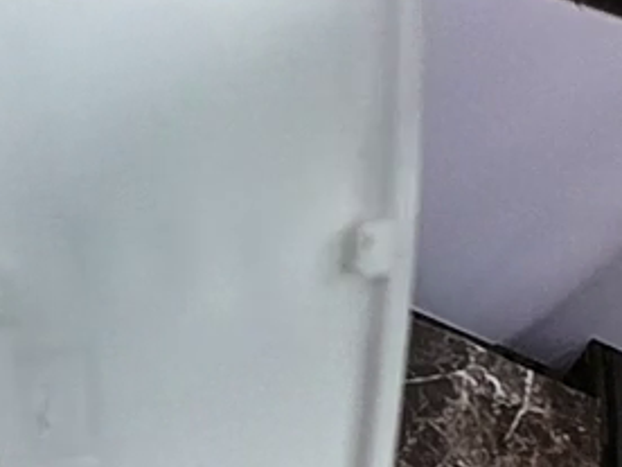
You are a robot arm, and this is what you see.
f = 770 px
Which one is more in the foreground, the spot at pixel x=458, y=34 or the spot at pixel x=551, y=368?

The spot at pixel x=458, y=34 sits closer.

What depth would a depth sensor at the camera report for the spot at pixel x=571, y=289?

Its depth is about 26.0 inches.

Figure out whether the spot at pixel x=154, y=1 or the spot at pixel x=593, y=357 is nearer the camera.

Should be the spot at pixel x=154, y=1.

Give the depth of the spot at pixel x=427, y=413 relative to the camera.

20.7 inches or so.

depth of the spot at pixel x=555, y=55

The camera is 22.3 inches from the spot at pixel x=555, y=55.

